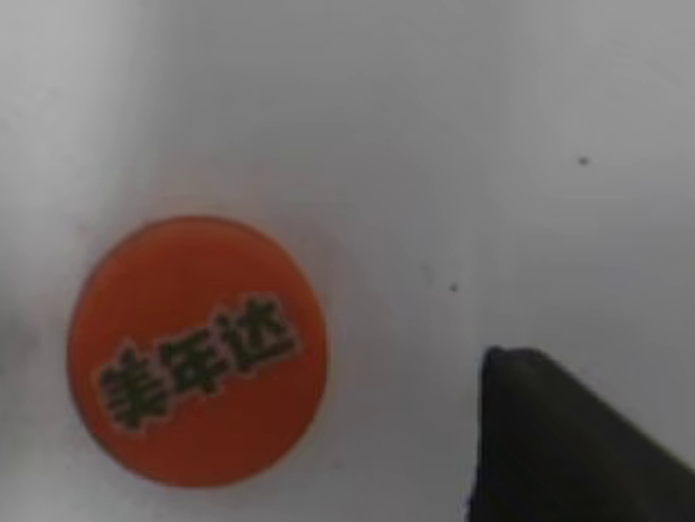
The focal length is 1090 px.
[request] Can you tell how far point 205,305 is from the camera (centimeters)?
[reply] Roughly 11.4 cm.
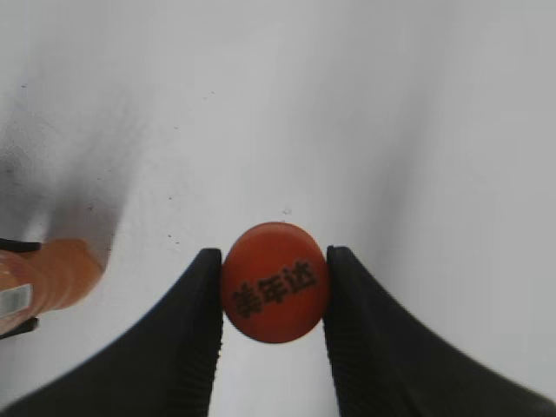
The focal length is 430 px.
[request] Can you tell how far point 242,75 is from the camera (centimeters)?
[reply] Roughly 40.7 cm.
